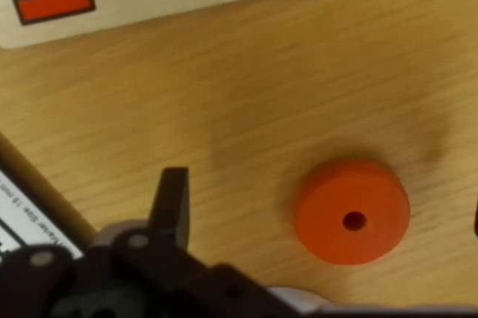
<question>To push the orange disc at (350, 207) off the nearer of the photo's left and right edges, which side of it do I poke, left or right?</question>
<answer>Left</answer>
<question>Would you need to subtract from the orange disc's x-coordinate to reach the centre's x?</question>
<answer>Yes</answer>
